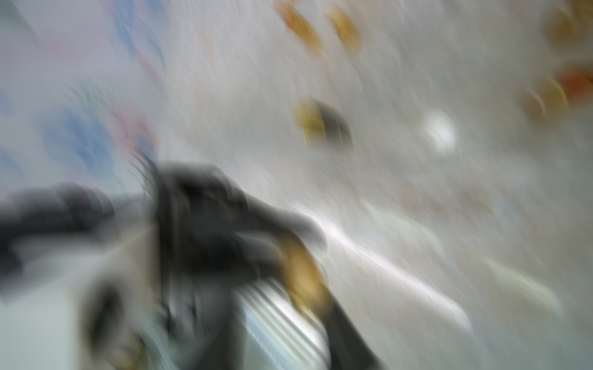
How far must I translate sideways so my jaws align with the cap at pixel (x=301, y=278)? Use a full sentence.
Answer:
To be in line with the cap at pixel (x=301, y=278), the fingertips should slide 0.007 metres right.
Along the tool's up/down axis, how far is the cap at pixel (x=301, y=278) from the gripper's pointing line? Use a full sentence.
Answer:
The up/down move of the end effector in its own frame that lines it up with the cap at pixel (x=301, y=278) is 0.013 metres up.
